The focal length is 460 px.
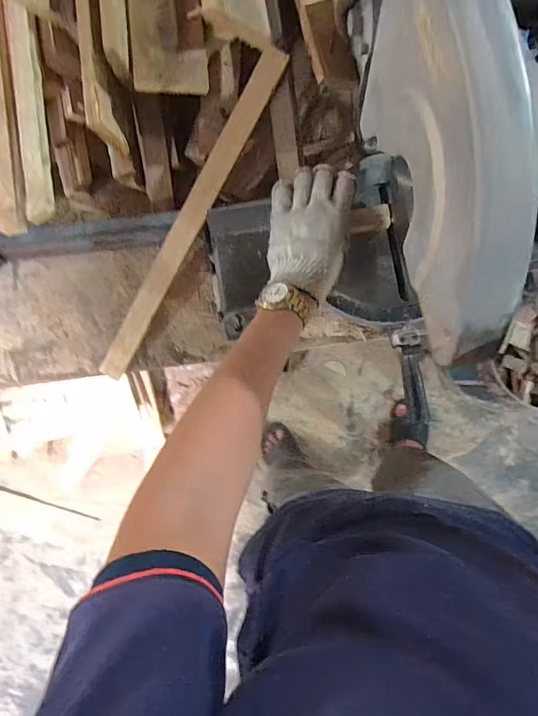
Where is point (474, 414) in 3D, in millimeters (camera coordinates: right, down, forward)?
(575, 160, 1290)

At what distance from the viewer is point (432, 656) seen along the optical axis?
0.853 ft

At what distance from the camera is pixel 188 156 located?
23.48 inches

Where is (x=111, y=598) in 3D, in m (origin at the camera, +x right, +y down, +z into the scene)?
(-0.086, 0.132, 0.253)

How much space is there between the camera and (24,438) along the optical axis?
1.255 metres

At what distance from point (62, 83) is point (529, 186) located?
1.730 ft

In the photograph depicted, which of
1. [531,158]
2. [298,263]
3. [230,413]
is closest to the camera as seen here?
[531,158]

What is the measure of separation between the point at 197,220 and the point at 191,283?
0.102m

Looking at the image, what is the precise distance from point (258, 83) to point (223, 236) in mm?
172

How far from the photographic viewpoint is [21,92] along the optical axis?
501 mm

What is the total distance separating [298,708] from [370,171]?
525mm

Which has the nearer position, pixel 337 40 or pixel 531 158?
pixel 531 158

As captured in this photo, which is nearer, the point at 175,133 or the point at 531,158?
the point at 531,158

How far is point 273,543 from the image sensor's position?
498mm

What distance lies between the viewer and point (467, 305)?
1.162 feet

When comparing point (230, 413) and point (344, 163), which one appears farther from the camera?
point (344, 163)

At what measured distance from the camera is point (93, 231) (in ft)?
1.875

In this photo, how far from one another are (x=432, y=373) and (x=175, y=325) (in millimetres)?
882

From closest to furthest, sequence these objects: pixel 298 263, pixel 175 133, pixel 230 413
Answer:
pixel 230 413 → pixel 298 263 → pixel 175 133

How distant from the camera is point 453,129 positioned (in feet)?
1.068

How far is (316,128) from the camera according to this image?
615 mm

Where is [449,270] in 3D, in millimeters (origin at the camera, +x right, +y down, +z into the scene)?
(144, -69, 366)

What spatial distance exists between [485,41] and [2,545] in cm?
154.7
